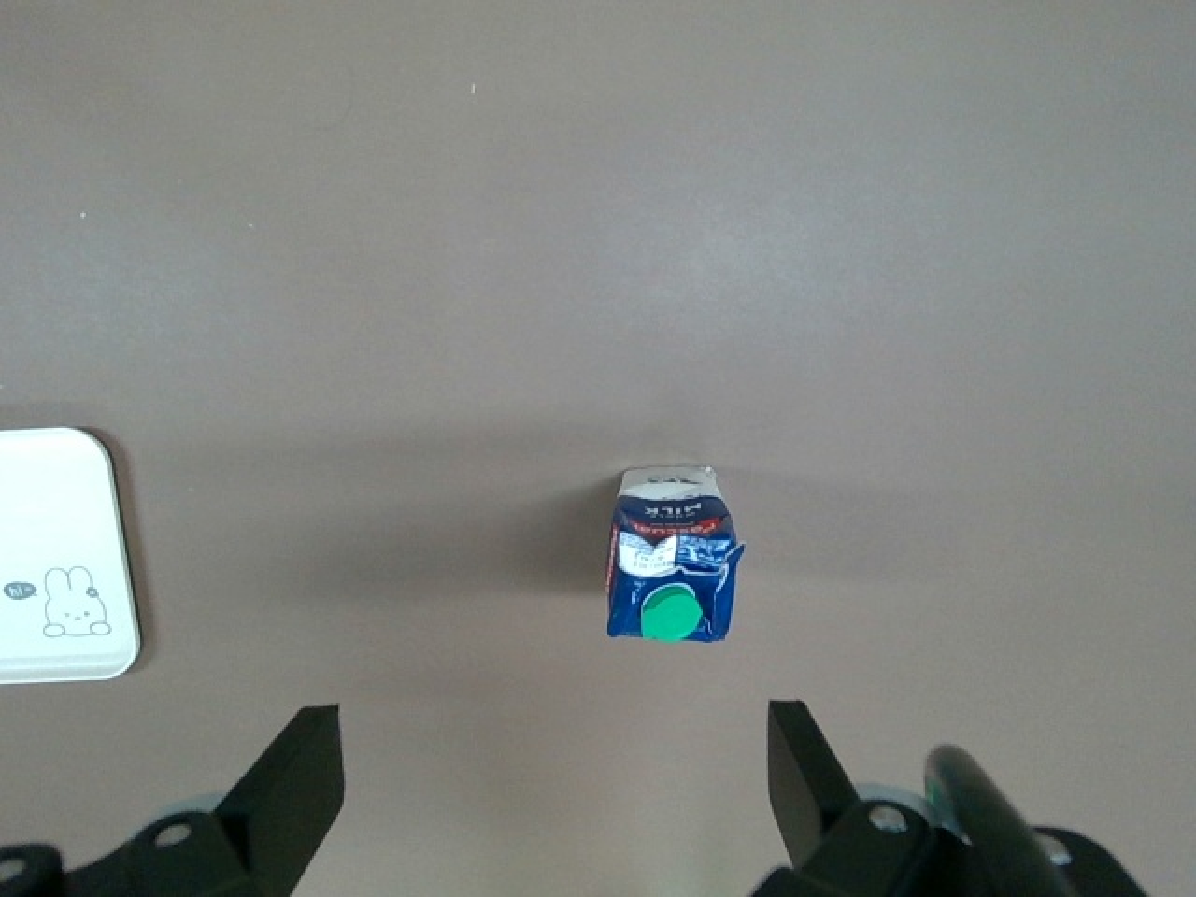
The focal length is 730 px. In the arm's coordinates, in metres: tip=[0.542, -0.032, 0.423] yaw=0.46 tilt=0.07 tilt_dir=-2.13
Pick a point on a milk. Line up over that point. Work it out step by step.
Milk: pixel (669, 580)
Where the gripper would land: (613, 445)
Offset right in the picture ≈ 0.037 m
Offset up in the picture ≈ -0.046 m
Picture right, in the arm's axes = (cos(yaw), sin(yaw)) = (cos(0.46), sin(0.46)) = (0.896, 0.444)
Picture up, in the arm's axes = (-sin(yaw), cos(yaw)) = (-0.444, 0.896)
Move = offset right × picture right + offset up × picture up = 0.037 × (0.896, 0.444) + (-0.046) × (-0.444, 0.896) = (0.054, -0.025) m
Goal = tip + move = (0.542, -0.032) + (0.054, -0.025) = (0.596, -0.057) m
Length of the move = √(0.054² + (-0.025)²) = 0.060 m
Lined up before the move (within 0.02 m)? 0.060 ≥ 0.02, so no
